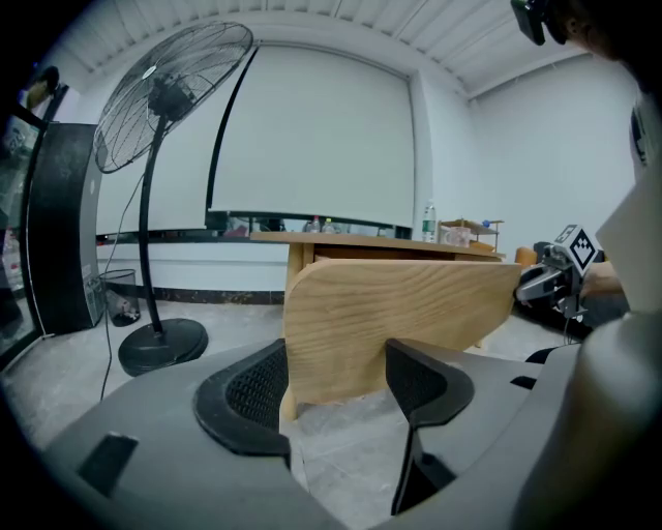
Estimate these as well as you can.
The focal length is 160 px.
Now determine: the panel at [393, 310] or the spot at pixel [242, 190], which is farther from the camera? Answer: the spot at pixel [242, 190]
